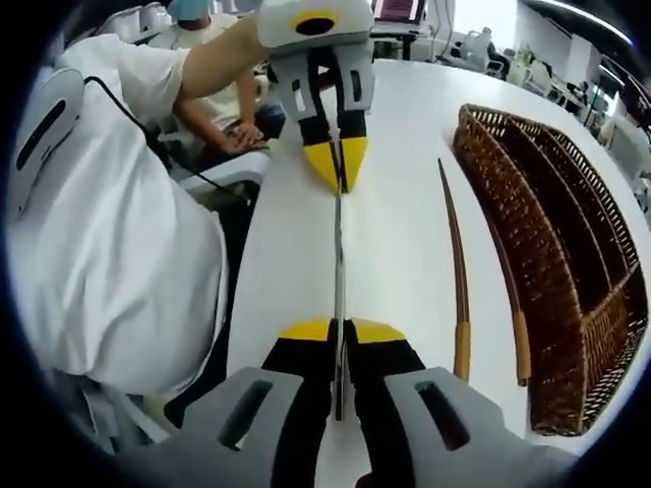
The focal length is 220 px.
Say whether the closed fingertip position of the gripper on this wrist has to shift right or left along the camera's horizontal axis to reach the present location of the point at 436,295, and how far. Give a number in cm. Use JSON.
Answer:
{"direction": "right", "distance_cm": 5.4}

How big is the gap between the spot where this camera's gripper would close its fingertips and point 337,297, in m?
0.017

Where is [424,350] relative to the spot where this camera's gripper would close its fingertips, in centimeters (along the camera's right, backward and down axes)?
(4.1, 2.0, 1.9)

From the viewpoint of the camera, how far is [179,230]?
0.649 ft

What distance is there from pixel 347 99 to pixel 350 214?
0.090 m

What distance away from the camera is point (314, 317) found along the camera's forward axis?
12.6 cm

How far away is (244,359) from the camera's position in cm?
11.0

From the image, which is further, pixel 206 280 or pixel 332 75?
pixel 206 280

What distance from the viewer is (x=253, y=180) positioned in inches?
15.25

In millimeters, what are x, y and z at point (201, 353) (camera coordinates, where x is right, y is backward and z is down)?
(-173, -198, 160)

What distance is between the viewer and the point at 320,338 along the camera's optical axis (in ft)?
0.289

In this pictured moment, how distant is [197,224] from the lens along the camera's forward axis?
23.9 centimetres

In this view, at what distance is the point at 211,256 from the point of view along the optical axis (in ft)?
0.821

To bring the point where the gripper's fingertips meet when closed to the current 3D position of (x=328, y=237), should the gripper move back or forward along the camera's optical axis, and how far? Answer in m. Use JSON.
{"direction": "forward", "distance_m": 0.032}

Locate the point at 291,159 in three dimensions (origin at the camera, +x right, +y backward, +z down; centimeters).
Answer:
(-5.0, -21.9, -7.3)

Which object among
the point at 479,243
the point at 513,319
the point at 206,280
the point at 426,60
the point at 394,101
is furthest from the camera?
the point at 426,60

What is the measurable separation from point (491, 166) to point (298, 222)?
17.8 centimetres

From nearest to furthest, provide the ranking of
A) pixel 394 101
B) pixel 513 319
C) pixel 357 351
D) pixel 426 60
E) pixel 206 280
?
pixel 357 351
pixel 513 319
pixel 206 280
pixel 394 101
pixel 426 60

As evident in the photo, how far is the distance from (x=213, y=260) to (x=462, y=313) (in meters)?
0.284

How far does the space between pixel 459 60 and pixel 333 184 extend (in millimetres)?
2842

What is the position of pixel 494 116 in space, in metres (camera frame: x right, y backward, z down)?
(0.197, -0.191, -0.140)

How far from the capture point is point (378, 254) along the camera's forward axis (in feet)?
0.485

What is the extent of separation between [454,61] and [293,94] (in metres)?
2.797

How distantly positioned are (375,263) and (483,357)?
102mm

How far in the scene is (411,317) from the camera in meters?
0.120

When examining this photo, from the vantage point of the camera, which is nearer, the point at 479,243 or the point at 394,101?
the point at 479,243
